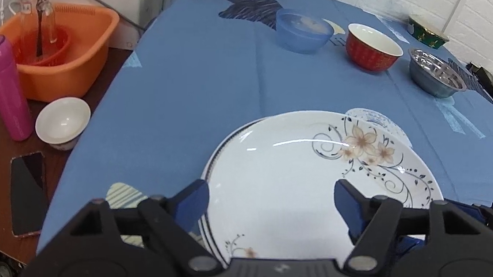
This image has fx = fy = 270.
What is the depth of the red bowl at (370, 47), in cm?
45.0
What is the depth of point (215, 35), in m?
0.408
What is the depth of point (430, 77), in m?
0.447
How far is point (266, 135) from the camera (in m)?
0.205
